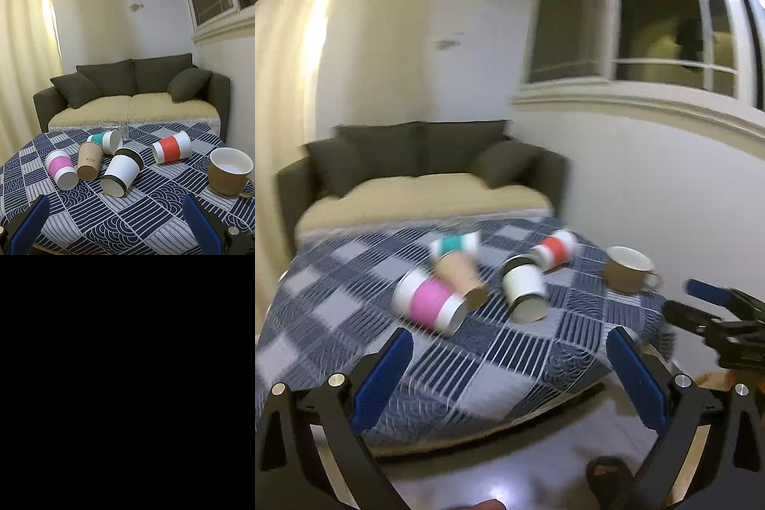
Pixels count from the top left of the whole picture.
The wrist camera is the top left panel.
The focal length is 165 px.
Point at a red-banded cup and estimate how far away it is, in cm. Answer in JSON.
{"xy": [172, 147], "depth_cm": 38.5}
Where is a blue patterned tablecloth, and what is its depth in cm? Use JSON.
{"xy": [117, 228], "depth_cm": 26.1}
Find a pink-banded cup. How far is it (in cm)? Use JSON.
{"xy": [61, 169], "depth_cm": 35.7}
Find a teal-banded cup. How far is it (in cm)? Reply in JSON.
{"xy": [107, 140], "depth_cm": 45.3}
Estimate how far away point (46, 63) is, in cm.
141.0
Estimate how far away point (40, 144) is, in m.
0.655
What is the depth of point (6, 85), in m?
0.962
